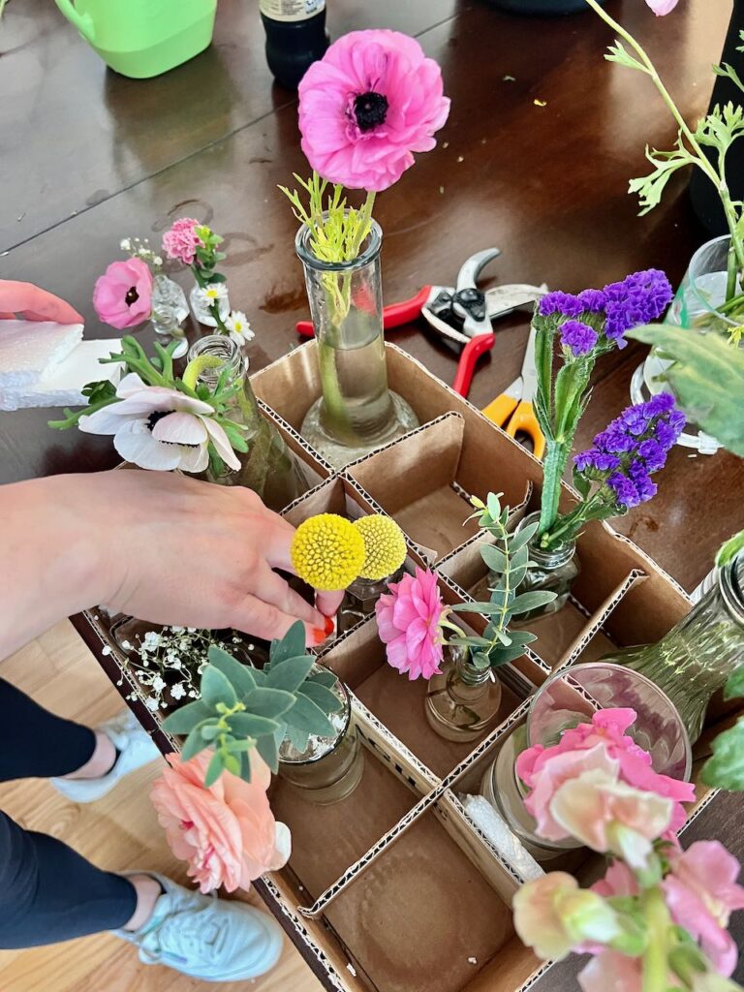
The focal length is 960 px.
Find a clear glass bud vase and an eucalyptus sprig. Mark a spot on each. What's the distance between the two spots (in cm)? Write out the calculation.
Clear glass bud vase: pixel (350, 356), depth ≈ 76.2 cm
Eucalyptus sprig: pixel (256, 707), depth ≈ 50.4 cm
Gap across the image ≈ 22.6 cm
Depth gap = 76.2 − 50.4 = 25.8 cm
Distance = √(gap across the image² + depth gap²) = √(22.6² + 25.8²) = 34.3 cm
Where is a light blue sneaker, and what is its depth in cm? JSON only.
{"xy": [206, 936], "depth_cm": 109.0}
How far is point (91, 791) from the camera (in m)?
1.18
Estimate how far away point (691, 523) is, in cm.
80.0
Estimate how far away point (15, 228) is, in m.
1.04
